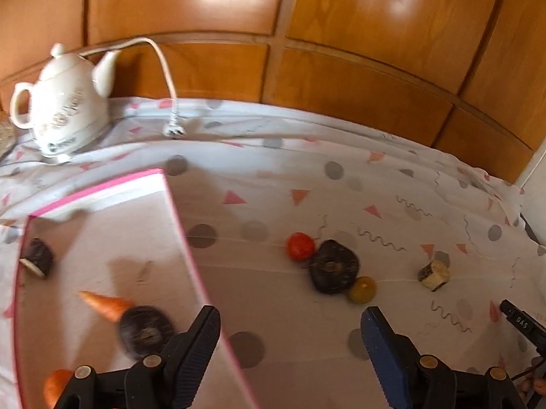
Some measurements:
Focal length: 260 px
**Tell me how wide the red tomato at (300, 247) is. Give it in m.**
0.027 metres

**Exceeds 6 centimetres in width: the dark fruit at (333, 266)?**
No

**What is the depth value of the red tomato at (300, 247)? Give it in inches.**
9.6 inches

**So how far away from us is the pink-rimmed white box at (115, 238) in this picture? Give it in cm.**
21.9 centimetres

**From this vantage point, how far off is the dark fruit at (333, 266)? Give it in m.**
0.233 metres

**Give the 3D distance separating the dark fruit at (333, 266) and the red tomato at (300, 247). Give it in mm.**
36 millimetres

